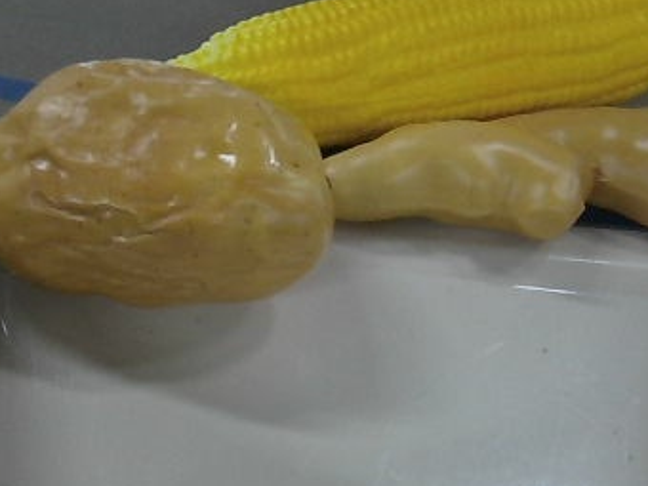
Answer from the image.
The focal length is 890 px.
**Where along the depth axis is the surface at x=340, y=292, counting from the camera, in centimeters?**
25.6 cm

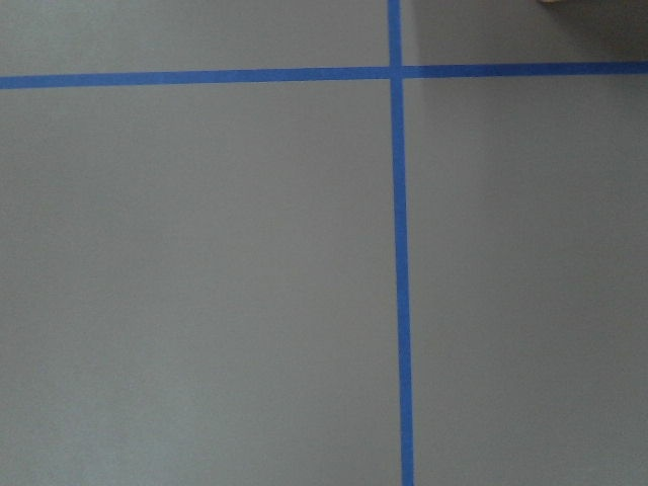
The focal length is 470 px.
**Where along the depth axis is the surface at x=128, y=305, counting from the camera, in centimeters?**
37.9 cm

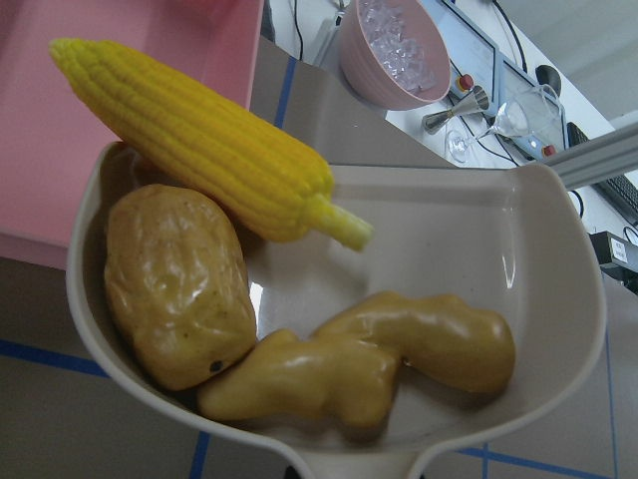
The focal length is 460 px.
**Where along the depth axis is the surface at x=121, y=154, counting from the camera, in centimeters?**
20.6 cm

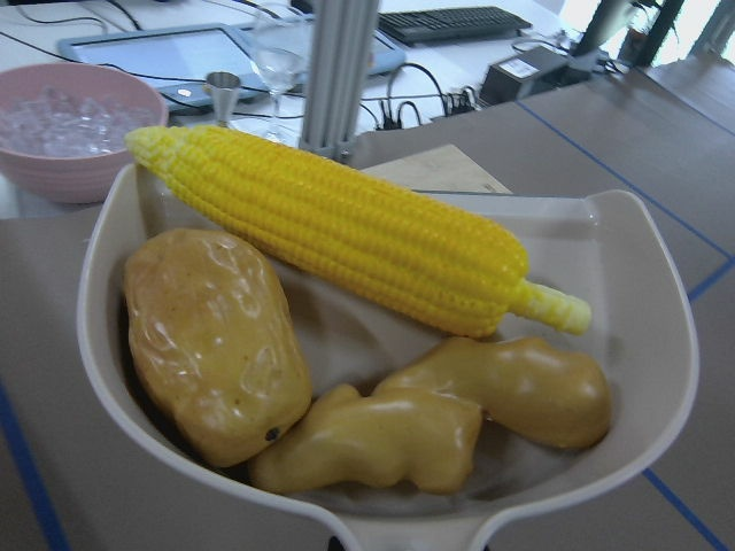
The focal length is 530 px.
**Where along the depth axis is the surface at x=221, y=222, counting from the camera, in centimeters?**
22.2 cm

